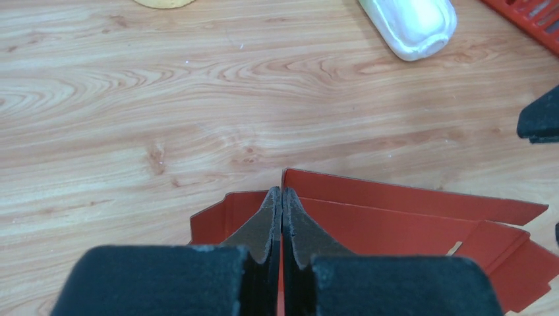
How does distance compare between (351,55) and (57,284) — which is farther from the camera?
(351,55)

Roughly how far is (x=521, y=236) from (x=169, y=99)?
316mm

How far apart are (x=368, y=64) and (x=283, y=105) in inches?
4.57

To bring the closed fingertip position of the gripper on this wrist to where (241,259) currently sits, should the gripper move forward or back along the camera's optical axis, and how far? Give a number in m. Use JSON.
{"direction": "back", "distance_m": 0.116}

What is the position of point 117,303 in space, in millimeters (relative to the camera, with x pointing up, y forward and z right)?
(-15, 29, -18)

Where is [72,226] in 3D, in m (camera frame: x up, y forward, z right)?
(-0.059, 0.254, -0.191)

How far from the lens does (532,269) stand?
171mm

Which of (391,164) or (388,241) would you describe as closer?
(388,241)

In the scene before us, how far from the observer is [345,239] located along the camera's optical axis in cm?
17.9

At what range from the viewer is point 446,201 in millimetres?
168

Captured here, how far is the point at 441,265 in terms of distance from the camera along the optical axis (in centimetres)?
3.2

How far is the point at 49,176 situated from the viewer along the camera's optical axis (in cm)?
26.7

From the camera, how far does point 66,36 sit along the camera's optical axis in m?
0.317

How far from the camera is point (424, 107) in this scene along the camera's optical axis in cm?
32.1

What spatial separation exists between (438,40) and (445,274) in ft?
1.074

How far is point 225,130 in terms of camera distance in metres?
0.295

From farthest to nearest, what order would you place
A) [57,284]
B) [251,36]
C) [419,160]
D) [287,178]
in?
[251,36]
[419,160]
[57,284]
[287,178]

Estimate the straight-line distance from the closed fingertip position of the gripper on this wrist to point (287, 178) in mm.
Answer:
10

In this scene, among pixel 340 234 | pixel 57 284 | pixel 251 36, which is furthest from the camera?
pixel 251 36

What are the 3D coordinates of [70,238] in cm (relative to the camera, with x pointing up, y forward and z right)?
(-7.0, 25.1, -19.1)

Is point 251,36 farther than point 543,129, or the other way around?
point 251,36

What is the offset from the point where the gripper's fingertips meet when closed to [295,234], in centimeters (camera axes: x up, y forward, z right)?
(-0.5, -6.2, 0.5)

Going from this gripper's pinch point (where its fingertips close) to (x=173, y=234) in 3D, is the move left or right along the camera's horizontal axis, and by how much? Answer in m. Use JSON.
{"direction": "left", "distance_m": 0.100}

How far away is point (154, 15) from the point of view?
0.335 meters

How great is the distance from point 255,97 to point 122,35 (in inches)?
6.75

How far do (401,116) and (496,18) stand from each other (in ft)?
0.700

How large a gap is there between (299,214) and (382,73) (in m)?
0.278
